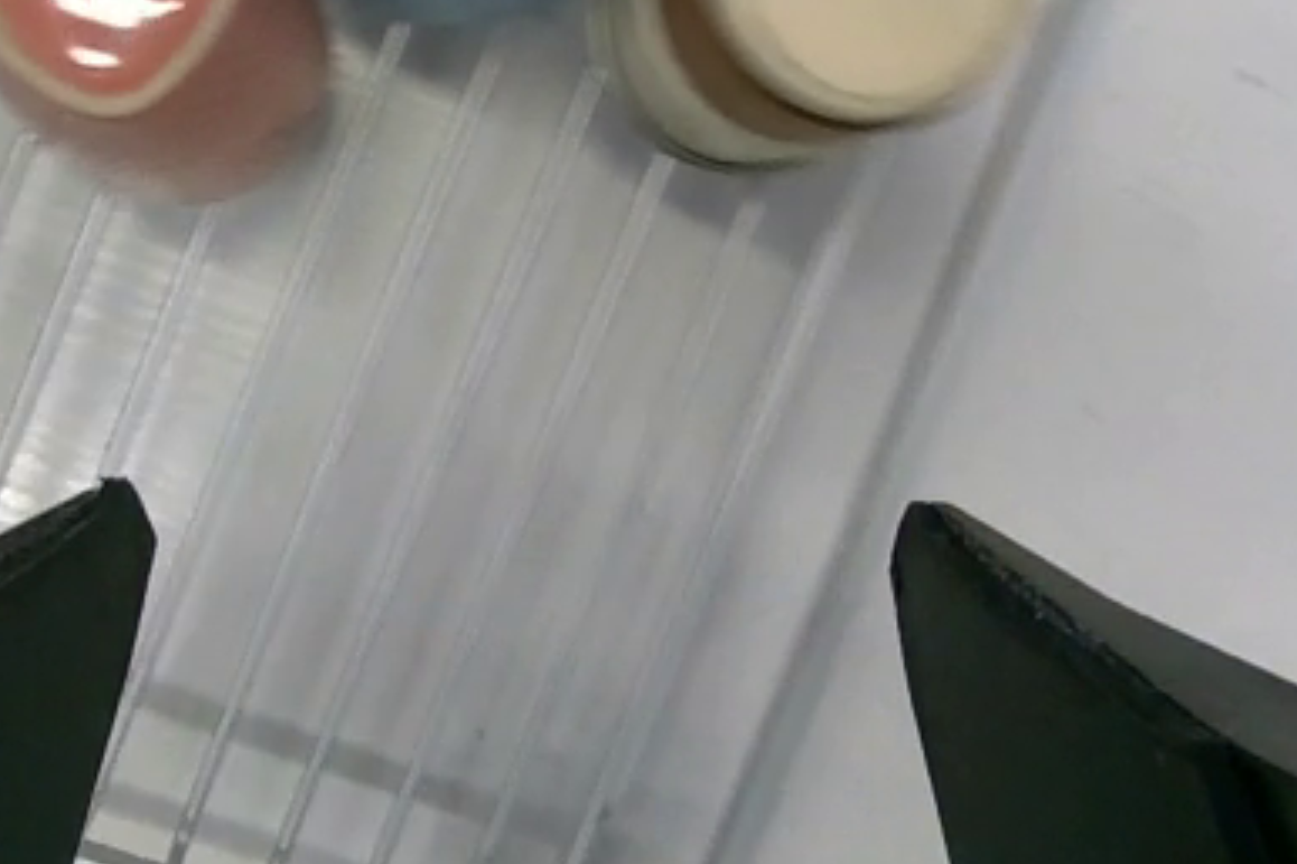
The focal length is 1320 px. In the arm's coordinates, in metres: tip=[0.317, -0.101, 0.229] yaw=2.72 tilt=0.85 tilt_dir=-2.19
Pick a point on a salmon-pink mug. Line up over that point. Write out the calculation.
Salmon-pink mug: pixel (139, 8)
Spot straight below the gripper: (377, 390)
Error right in the image ≈ -0.048 m
Error up in the image ≈ 0.073 m
Image right, in the arm's axes = (cos(yaw), sin(yaw)) = (cos(2.72), sin(2.72)) = (-0.912, 0.409)
Image up, in the arm's axes = (-sin(yaw), cos(yaw)) = (-0.409, -0.912)
Move = error right × image right + error up × image up = -0.048 × (-0.912, 0.409) + 0.073 × (-0.409, -0.912) = (0.014, -0.086) m
Target = tip + move = (0.317, -0.101) + (0.014, -0.086) = (0.331, -0.187) m
Distance to move = √(0.014² + (-0.086)²) = 0.087 m
Lined up to begin with (within 0.02 m)? 0.087 ≥ 0.02, so no
